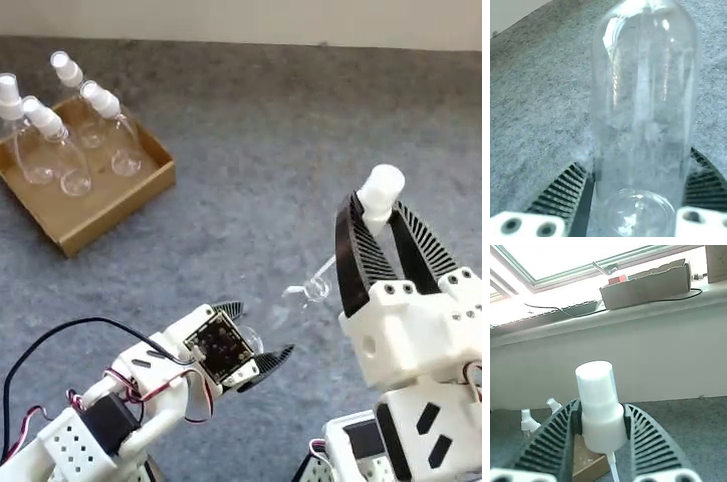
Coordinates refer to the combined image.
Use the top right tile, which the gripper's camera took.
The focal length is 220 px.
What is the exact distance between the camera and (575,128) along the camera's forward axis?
0.243 m

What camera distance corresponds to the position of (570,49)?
345mm

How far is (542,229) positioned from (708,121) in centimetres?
18.6

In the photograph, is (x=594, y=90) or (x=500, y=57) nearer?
(x=594, y=90)

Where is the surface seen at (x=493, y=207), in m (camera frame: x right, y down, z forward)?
(-0.105, 0.081, 0.206)

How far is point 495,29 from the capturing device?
42.5 centimetres

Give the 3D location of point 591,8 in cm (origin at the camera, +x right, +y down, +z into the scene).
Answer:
(-3.1, -20.3, 41.4)

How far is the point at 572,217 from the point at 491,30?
0.442m

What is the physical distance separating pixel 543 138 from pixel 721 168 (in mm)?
176

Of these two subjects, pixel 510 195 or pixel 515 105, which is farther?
pixel 515 105

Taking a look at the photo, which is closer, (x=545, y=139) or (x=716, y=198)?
(x=716, y=198)

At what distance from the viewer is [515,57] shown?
0.363 metres

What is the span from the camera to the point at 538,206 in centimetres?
8.8

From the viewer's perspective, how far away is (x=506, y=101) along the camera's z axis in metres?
0.298

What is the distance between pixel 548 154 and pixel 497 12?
1.087 ft

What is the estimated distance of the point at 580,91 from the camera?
278mm

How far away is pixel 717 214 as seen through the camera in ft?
0.245

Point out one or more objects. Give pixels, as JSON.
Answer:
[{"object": "bottle", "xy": [643, 123]}]
